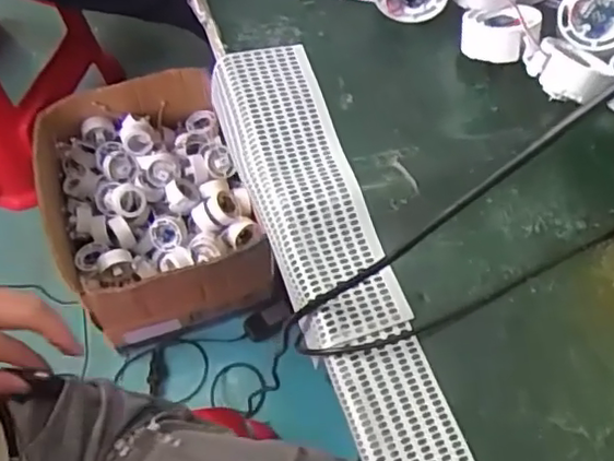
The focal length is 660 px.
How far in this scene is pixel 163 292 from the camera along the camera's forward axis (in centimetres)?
94.7

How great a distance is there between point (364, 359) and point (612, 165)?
0.226 metres

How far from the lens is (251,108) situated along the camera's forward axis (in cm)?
47.6

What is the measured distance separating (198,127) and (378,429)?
35.51 inches

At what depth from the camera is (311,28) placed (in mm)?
496

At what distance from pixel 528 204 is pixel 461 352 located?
0.378 feet

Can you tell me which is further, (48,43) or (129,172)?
(48,43)

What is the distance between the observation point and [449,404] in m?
0.379

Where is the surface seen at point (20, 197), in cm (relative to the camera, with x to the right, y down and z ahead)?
(-54.1, -6.3, 123.7)

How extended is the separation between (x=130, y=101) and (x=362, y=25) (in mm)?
679

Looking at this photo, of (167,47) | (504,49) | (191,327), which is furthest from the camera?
(167,47)

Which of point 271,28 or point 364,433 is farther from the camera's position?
point 271,28

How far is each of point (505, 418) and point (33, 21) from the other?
1420mm

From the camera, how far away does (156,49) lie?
59.57 inches

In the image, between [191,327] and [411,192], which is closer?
[411,192]

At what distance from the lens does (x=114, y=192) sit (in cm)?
106.7

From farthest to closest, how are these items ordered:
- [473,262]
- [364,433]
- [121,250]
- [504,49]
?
[121,250]
[504,49]
[473,262]
[364,433]

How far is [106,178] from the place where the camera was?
3.597 feet

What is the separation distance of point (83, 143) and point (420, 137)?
788 millimetres

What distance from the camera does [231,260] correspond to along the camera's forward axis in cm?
94.5

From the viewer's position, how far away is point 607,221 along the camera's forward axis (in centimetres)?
43.6

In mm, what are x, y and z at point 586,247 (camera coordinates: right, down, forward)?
(182, 11, 428)

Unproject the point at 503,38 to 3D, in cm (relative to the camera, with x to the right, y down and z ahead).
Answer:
(13.9, -13.6, 46.4)
